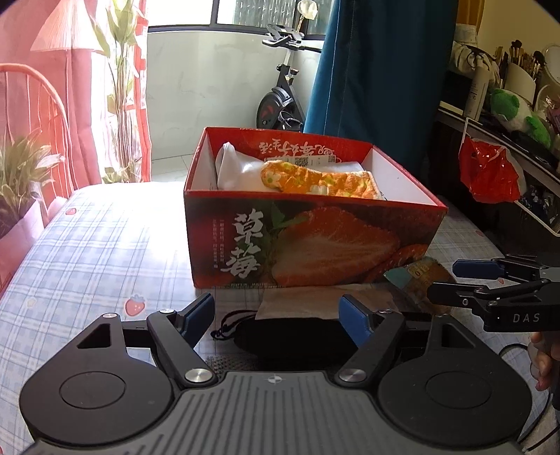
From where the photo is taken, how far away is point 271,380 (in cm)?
5.6

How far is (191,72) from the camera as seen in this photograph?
1.569m

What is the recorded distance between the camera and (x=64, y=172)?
39.6 cm

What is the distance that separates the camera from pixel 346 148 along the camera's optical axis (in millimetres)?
443

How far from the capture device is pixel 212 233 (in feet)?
0.811

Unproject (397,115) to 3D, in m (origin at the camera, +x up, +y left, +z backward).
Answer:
(0.261, -0.263, -0.478)

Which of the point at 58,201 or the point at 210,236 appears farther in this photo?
the point at 58,201

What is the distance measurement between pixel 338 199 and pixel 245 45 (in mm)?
1994

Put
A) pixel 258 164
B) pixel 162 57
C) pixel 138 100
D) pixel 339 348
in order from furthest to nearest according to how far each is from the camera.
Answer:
pixel 162 57 → pixel 138 100 → pixel 258 164 → pixel 339 348

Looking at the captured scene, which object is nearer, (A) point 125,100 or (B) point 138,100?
(A) point 125,100

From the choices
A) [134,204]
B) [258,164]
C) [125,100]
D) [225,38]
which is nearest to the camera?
[258,164]

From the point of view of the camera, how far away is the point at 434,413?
40 millimetres

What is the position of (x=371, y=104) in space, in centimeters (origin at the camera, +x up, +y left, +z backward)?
(27.6, -19.8, -47.0)

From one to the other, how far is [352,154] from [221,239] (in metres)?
0.316

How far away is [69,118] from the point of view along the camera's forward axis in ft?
1.214

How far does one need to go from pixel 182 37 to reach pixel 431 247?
1955 mm

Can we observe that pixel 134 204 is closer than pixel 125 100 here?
Yes

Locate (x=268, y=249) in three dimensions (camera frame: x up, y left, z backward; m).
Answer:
(-0.014, 0.007, -0.269)

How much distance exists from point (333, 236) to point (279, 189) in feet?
0.419

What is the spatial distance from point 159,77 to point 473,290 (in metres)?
2.015

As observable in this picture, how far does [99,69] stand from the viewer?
1.411ft

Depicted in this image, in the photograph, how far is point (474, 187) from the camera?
419mm

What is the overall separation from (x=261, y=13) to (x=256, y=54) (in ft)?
1.350
